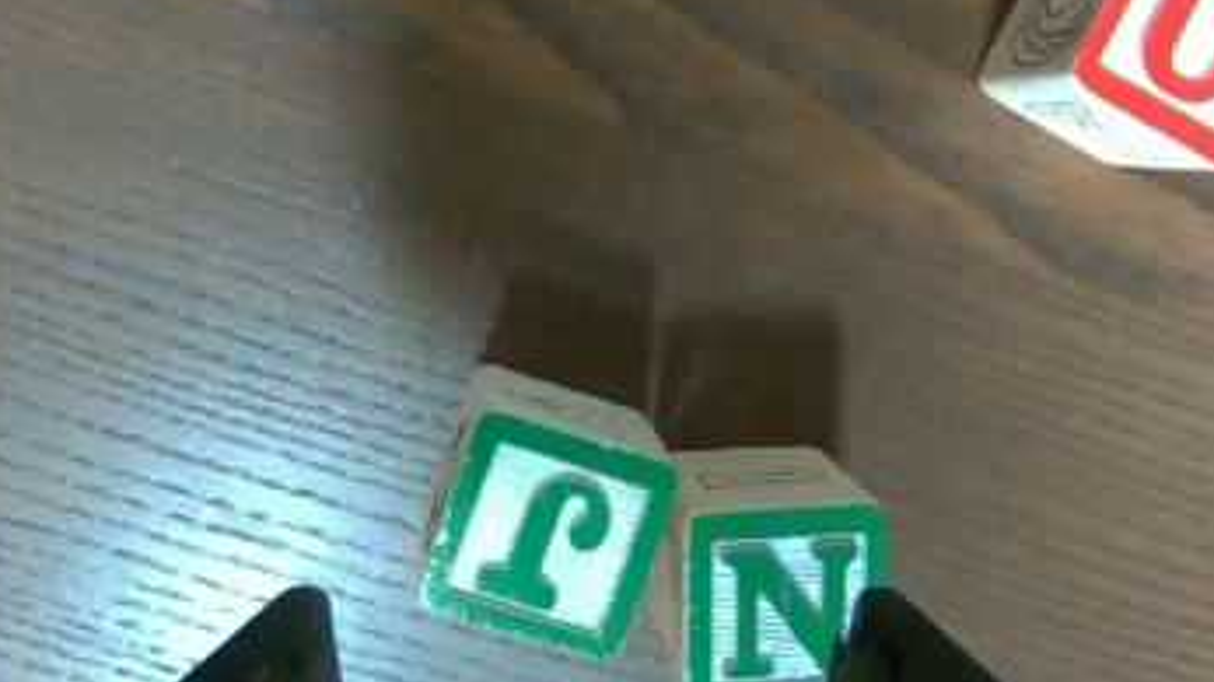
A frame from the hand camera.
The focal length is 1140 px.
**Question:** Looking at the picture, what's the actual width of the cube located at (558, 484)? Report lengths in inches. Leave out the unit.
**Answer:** 1.2

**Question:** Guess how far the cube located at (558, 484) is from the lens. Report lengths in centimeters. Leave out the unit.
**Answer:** 15.7

